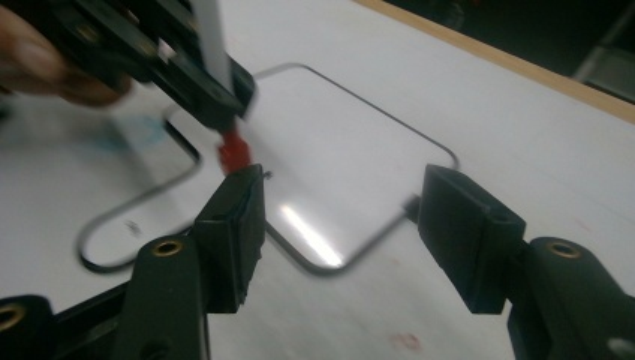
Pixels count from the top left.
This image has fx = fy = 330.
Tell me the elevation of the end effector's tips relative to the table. 8.6 centimeters
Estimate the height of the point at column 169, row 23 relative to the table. 9.8 centimeters
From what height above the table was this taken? 17.1 centimeters
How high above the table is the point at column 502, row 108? 0.0 centimeters
